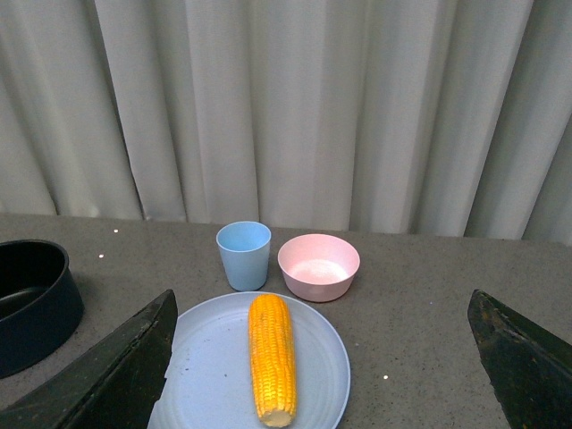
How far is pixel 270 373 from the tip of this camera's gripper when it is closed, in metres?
0.289

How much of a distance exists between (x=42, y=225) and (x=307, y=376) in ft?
1.995

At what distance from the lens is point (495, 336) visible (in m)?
0.087

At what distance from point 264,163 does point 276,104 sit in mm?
109

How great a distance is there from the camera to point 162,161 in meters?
0.624

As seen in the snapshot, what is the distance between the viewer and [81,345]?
44.8 cm

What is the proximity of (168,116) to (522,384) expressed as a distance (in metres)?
0.622

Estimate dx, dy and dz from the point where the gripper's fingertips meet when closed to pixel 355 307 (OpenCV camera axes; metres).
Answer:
(0.089, 0.102, 0.402)

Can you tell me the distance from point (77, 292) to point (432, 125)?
605 mm

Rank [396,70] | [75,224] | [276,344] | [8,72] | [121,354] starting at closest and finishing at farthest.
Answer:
1. [121,354]
2. [276,344]
3. [396,70]
4. [8,72]
5. [75,224]

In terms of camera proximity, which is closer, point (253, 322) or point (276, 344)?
point (276, 344)

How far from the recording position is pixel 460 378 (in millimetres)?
403

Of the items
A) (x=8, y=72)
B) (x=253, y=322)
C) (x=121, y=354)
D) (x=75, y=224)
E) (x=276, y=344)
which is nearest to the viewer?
(x=121, y=354)

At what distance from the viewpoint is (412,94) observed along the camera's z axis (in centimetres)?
54.1

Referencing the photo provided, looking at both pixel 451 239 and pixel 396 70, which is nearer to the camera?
pixel 396 70

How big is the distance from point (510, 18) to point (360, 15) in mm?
202

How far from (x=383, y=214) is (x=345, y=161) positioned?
13.4cm

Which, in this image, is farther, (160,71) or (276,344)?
(160,71)

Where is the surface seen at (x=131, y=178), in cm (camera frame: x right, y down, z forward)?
(-29.1, -7.6, 66.8)

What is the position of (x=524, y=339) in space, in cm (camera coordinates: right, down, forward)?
(5.3, 2.7, 7.8)

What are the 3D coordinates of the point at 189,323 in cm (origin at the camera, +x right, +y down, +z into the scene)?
(-12.1, 13.2, 44.6)

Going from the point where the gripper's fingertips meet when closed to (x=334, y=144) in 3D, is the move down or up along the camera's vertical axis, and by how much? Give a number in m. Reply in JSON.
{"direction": "up", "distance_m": 0.146}

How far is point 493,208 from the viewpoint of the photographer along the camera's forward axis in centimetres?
65.3

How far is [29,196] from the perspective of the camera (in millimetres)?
694

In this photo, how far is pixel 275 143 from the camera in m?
0.605

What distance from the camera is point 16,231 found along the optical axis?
0.679 m

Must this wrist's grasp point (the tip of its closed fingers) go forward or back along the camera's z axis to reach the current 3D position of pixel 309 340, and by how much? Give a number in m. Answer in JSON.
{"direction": "forward", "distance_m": 0.339}
